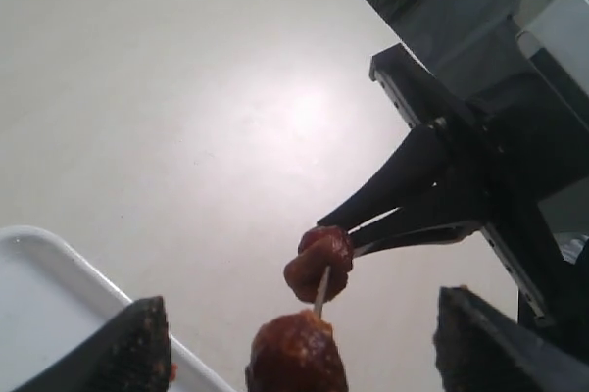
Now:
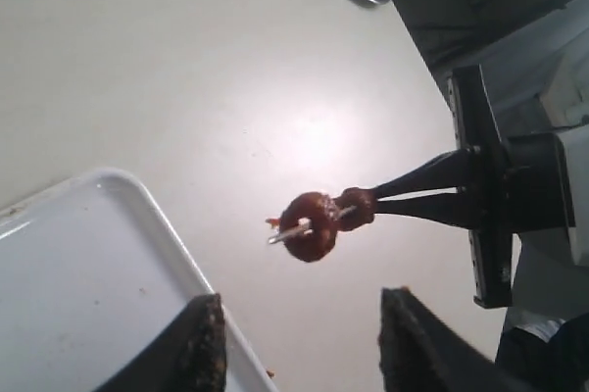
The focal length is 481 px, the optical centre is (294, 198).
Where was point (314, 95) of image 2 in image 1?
[251, 81]
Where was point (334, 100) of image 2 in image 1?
[277, 80]
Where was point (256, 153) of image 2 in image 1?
[195, 162]
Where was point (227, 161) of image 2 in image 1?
[161, 180]
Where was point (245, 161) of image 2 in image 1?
[183, 174]
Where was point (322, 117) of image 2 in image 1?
[267, 101]
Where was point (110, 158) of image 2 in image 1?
[11, 216]
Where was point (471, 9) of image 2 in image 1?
out of view
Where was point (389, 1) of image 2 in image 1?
out of view
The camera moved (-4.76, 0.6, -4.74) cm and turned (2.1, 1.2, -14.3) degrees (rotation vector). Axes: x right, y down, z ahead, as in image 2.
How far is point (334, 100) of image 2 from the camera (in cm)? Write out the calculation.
Same point in image 1: (277, 80)
Lens distortion: small
Without the rotation = (277, 80) rotated by (-2.1, -1.2, 14.3) degrees = (294, 97)
Shift in x = 294 - 334 = -40 px
Pixels from centre = 294 - 294 = 0 px
Depth = (focal length × move right - pixels from centre × move ahead) / shift = (481 × (-4.76) - 0 × (-4.74)) / (-40) = (-2289.56 - 0) / (-40) = -2289.56 / (-40) = 57.2 cm
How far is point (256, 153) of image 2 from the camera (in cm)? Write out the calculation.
Same point in image 1: (195, 162)
Lens distortion: small
Without the rotation = (195, 162) rotated by (-2.1, -1.2, 14.3) degrees = (195, 155)
Shift in x = 195 - 256 = -61 px
Pixels from centre = 195 - 294 = -99 px
Depth = (focal length × move right - pixels from centre × move ahead) / shift = (481 × (-4.76) - (-99) × (-4.74)) / (-61) = (-2289.56 - 469.26) / (-61) = -2758.82 / (-61) = 45.2 cm
